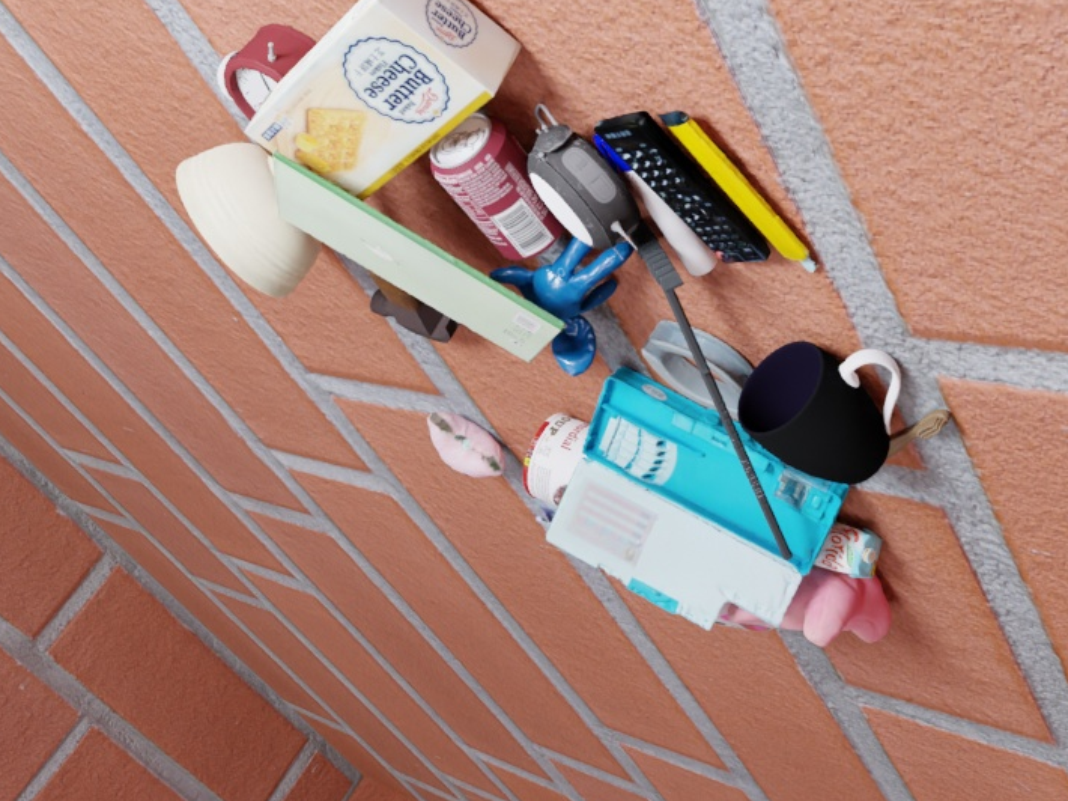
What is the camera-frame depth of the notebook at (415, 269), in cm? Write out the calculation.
Edges: (274, 180), (548, 345)
Physical size across the view ≈ 25.6 cm
Apparent size = √((548 − 274)² + (345 − 180)²) = 320 px
Focal length ≈ 1380 px
Depth = focal length × physical size ÷ apparent size = 1380 × 25.6 ÷ 320 = 110.4 cm
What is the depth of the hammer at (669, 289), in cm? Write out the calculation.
Edges: (635, 226), (792, 555)
Physical size across the view ≈ 28.2 cm
Apparent size = √((792 − 635)² + (555 − 226)²) = 365 px
Depth = focal length × physical size ÷ apparent size = 1380 × 28.2 ÷ 365 = 106.6 cm
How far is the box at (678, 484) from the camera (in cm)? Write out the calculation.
Edges: (586, 434), (813, 566)
Physical size across the view ≈ 23.1 cm
Apparent size = √((813 − 586)² + (566 − 434)²) = 263 px
Depth = focal length × physical size ÷ apparent size = 1380 × 23.1 ÷ 263 = 121.2 cm
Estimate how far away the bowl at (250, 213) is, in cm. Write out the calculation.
Edges: (206, 150), (288, 295)
Physical size across the view ≈ 15.0 cm
Apparent size = √((288 − 206)² + (295 − 150)²) = 167 px
Depth = focal length × physical size ÷ apparent size = 1380 × 15.0 ÷ 167 = 124.0 cm
